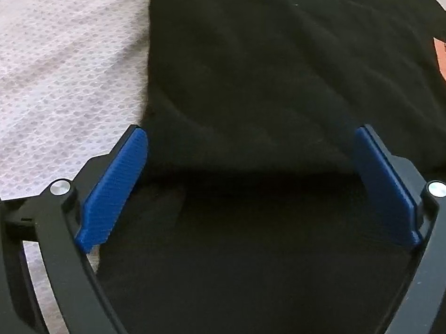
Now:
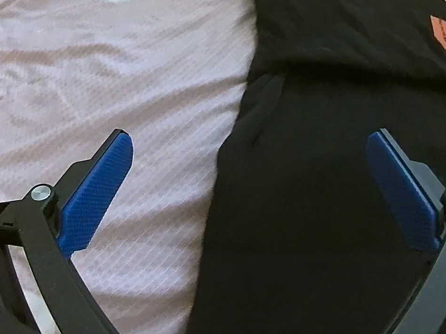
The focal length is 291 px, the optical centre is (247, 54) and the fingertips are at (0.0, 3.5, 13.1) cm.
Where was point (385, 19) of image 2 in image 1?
[374, 49]
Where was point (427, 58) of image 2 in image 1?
[438, 127]
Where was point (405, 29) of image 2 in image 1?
[402, 66]
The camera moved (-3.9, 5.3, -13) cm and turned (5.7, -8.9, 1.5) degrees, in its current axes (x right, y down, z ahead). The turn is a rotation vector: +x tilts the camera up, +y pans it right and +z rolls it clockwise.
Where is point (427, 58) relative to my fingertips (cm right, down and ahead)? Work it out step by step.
Match in image 1: (438, 127)
Lens distortion: too large to triangulate
Estimated depth ≈ 25.7 cm
Right of the camera ≈ 18.5 cm
Down from the camera ≈ 0.4 cm
From the fingertips = (right, down, depth) - fingertips = (18.5, 0.4, 25.7) - (0.0, 3.5, 13.1) = (18.5, -3.1, 12.6) cm
Between the fingers? no
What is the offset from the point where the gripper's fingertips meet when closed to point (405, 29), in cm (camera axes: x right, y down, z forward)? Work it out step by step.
Match in image 1: (402, 66)
Lens distortion: too large to triangulate
Estimated depth ≈ 30.2 cm
Right of the camera ≈ 18.5 cm
Down from the camera ≈ -3.0 cm
From the fingertips = (right, down, depth) - fingertips = (18.5, -3.0, 30.2) - (0.0, 3.5, 13.1) = (18.5, -6.5, 17.1) cm
Between the fingers? no
